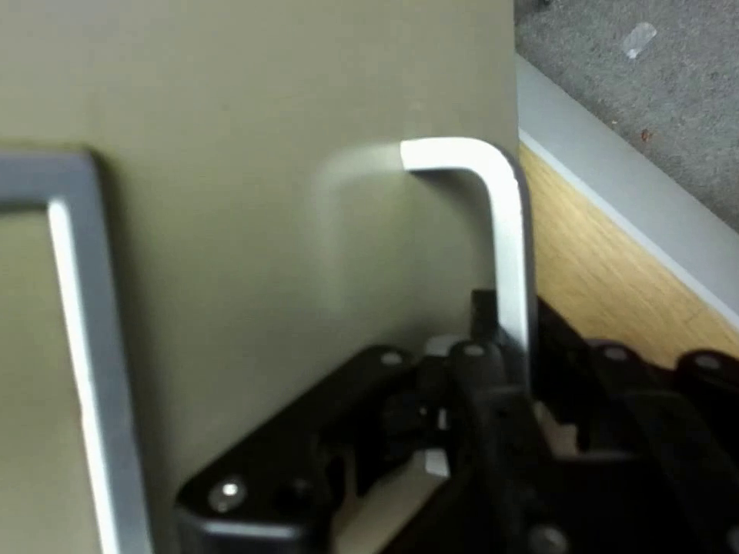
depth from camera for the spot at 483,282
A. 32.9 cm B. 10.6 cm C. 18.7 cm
C.

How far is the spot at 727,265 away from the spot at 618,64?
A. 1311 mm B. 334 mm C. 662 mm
C.

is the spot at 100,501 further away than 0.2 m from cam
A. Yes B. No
B.

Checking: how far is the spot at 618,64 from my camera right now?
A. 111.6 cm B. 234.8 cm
A.

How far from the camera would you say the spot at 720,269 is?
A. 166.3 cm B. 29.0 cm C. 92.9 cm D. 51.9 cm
D.

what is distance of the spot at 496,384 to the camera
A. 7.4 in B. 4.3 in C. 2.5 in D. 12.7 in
B.

